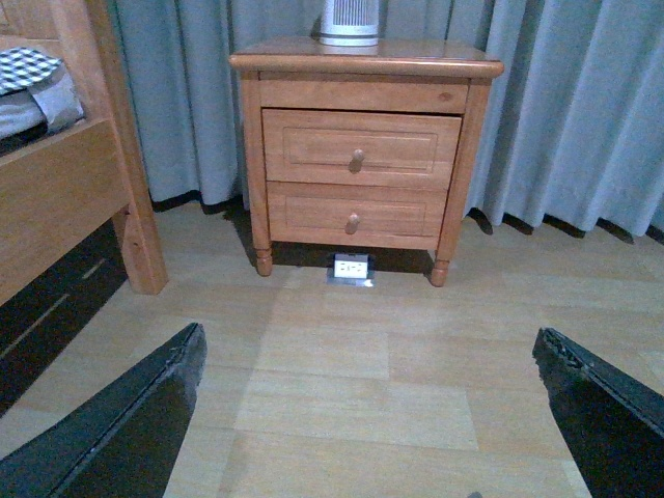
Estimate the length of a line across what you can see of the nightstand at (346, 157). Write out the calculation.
Actual span: about 44.4 cm
Endpoints: (245, 151), (472, 165)
Apparent span = sqrt((472 - 245)^2 + (165 - 151)^2) = 227 px
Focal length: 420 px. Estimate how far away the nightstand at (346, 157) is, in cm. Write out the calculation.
Distance from the camera = focal length * actual span / apparent span = 420 * 44.4 / 227 = 82.1 cm
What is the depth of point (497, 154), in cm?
109.4
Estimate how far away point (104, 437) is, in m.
0.065
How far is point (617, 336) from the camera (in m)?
0.861
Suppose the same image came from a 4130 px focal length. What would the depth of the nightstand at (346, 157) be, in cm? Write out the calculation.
Distance from the camera = focal length * actual span / apparent span = 4130 * 44.4 / 227 = 807.8 cm
